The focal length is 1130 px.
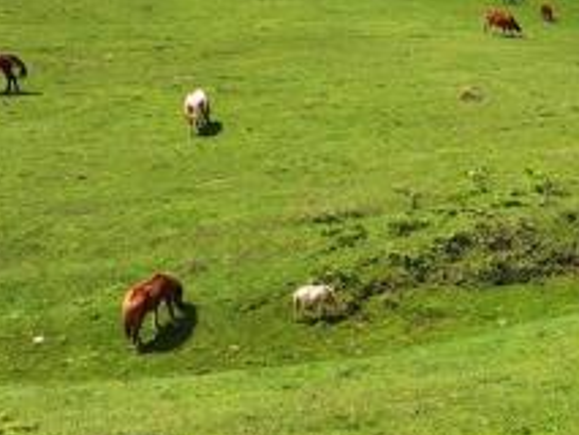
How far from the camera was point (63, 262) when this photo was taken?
34660 mm

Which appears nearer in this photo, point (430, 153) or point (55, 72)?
point (430, 153)

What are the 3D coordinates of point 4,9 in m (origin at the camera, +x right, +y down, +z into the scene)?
(-13.01, -9.78, 56.02)

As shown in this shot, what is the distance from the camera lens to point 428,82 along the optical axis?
156 feet

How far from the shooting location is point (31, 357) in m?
31.4

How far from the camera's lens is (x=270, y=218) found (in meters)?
36.3

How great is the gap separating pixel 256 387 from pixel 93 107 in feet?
64.3

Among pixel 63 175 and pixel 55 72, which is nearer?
pixel 63 175

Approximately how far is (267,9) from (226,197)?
23.0 m

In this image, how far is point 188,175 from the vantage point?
1547 inches

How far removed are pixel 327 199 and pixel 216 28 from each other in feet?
66.1

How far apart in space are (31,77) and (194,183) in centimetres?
1267

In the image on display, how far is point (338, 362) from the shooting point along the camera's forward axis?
30.2 m

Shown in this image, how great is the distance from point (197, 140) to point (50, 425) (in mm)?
17029

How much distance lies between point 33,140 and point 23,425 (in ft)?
55.2

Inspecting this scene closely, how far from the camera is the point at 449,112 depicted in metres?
44.0

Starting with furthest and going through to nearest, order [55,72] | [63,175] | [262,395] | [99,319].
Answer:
[55,72], [63,175], [99,319], [262,395]

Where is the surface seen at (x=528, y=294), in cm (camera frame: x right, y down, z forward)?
(718, 236, 3352)

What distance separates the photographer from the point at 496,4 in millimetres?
62573

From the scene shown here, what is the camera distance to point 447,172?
38.8 metres

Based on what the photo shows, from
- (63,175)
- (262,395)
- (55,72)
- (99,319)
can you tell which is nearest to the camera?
(262,395)

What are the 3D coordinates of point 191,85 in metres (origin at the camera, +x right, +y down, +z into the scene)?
(-3.87, -5.44, 47.80)
